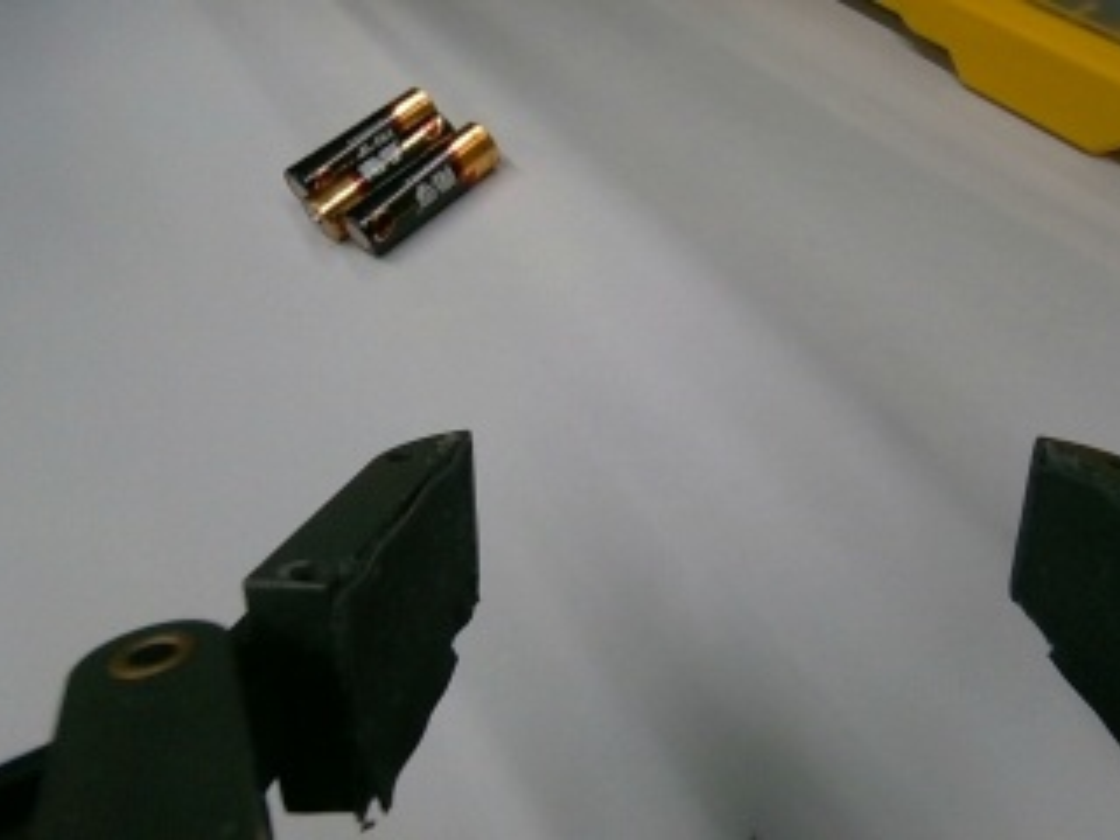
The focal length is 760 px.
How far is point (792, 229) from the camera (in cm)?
21.1
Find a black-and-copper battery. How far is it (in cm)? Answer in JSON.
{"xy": [418, 194], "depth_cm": 21.7}
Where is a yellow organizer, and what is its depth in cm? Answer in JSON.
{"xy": [1090, 89], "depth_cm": 21.2}
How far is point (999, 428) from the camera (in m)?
0.17
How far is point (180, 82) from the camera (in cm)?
27.6
